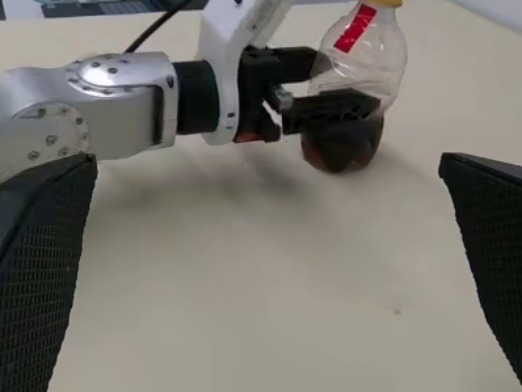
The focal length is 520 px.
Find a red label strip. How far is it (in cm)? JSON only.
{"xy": [356, 29], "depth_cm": 33.2}
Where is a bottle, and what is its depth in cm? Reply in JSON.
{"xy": [361, 60], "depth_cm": 33.5}
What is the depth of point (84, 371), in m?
0.236
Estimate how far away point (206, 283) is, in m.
0.286
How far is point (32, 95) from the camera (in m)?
0.261
